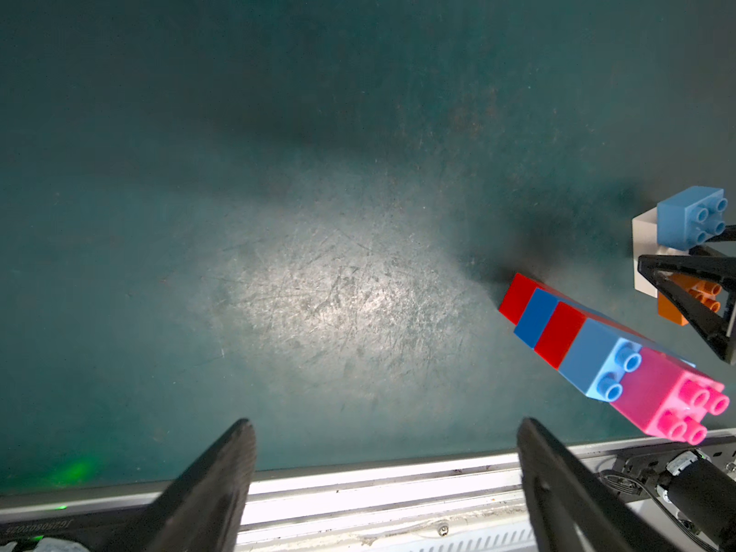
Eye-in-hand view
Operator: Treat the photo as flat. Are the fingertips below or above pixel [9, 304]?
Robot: The fingertips appear below pixel [9, 304] in the photo.
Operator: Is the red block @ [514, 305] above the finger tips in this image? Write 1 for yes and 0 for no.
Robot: 1.
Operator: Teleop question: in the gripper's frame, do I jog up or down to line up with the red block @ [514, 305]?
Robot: You'd move down.
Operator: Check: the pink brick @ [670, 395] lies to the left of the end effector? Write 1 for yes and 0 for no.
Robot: 0
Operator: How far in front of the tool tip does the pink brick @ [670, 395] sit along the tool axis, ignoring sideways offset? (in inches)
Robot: 1.3 in from the fingertips.
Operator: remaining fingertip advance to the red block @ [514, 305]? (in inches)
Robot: 4.8 in from the fingertips.
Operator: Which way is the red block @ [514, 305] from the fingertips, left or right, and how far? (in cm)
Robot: My estimate is 9.1 cm to the right.
